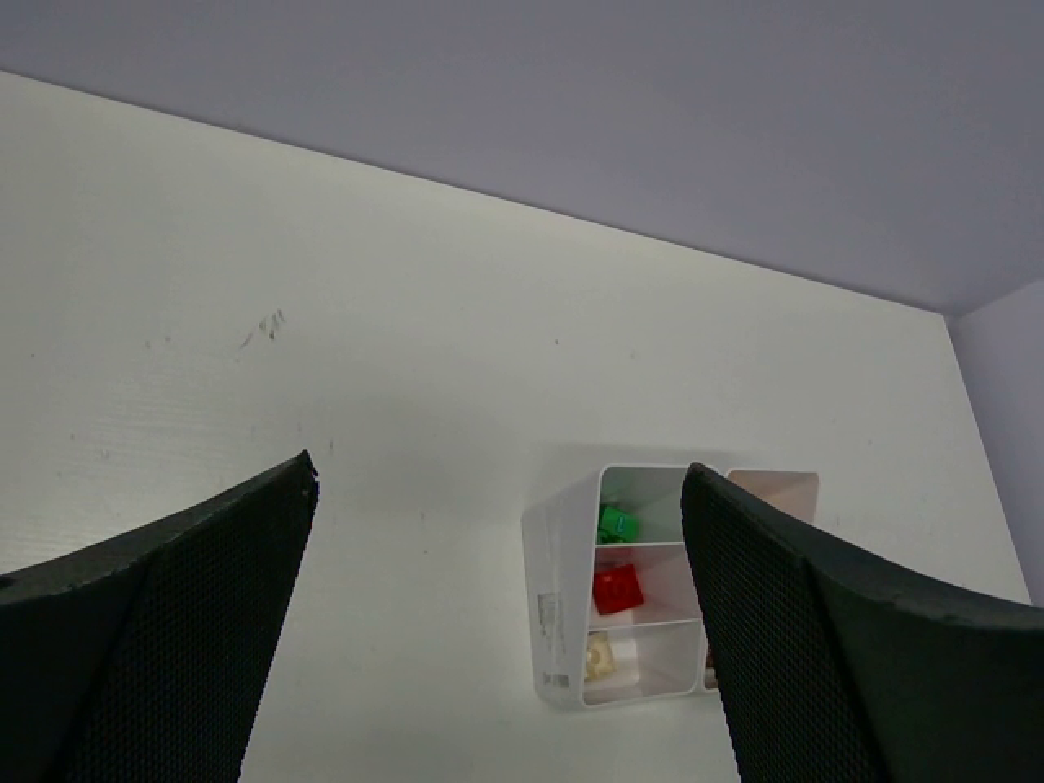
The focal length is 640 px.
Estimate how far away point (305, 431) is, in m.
0.467
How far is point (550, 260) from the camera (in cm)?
61.6
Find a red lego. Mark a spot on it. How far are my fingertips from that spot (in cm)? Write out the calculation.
Where the fingertips would meet: at (494, 471), depth ≈ 14.9 cm
Red lego: at (617, 591), depth ≈ 50.1 cm
Ahead = object depth − fingertip depth = 50.1 − 14.9 = 35.2 cm
Right of the fingertips ≈ 8.3 cm
Down from the fingertips ≈ 13.6 cm
Distance = √(ahead² + right² + down²) = √(35.2² + 8.3² + 13.6²) = 38.6 cm
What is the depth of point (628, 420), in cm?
58.9
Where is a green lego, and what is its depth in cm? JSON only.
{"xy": [617, 529], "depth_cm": 50.2}
